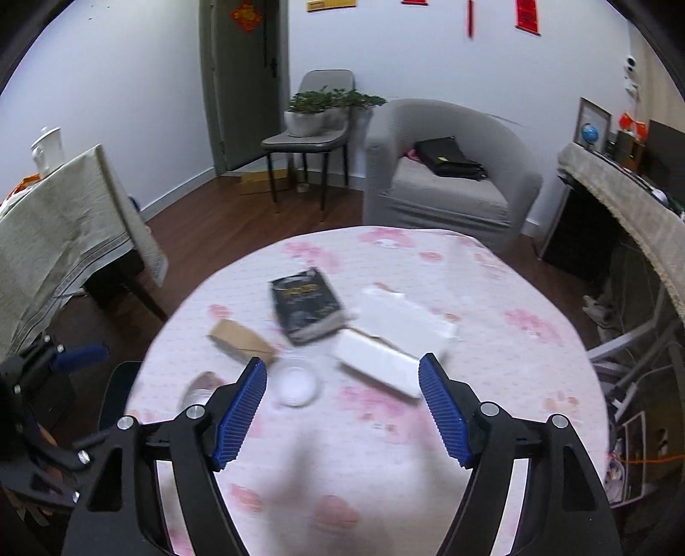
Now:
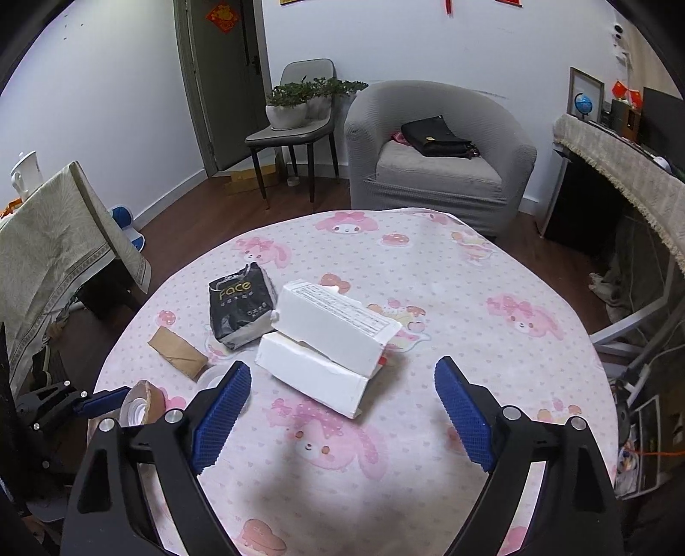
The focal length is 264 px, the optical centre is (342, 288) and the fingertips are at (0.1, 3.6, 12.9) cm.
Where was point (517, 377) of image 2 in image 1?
[530, 373]
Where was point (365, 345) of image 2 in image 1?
[434, 340]
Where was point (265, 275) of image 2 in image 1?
[326, 278]
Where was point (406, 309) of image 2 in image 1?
[444, 315]
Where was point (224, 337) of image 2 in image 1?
[294, 332]
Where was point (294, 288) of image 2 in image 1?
[371, 293]
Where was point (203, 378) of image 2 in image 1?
[272, 370]
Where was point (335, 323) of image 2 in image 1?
[410, 322]
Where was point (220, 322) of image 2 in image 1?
[288, 318]
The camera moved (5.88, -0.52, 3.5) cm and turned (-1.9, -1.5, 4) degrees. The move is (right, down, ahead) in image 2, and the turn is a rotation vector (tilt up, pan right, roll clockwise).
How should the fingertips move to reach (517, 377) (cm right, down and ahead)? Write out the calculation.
Match in image 1: (530, 373)
Lens distortion: too large to triangulate
Depth ≈ 15.9 cm
Right of the camera ≈ 13.3 cm
Down from the camera ≈ 6.8 cm
From the fingertips = (right, down, depth) - fingertips = (13.3, 6.8, 15.9) - (0.1, 3.6, 12.9) = (13.2, 3.2, 3.0) cm
Would closing now pinch that exact spot? no
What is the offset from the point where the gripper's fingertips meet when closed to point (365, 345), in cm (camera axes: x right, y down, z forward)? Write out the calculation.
Match in image 1: (434, 340)
Lens distortion: too large to triangulate
Depth ≈ 13.9 cm
Right of the camera = (x - centre x) · depth / focal length = (365 - 342) · 13.9 / 264 = 1.2 cm
Down from the camera = (y - centre y) · depth / focal length = (345 - 288) · 13.9 / 264 = 3.0 cm
From the fingertips = (right, down, depth) - fingertips = (1.2, 3.0, 13.9) - (0.1, 3.6, 12.9) = (1.1, -0.6, 1.0) cm
Would closing now pinch that exact spot? maybe
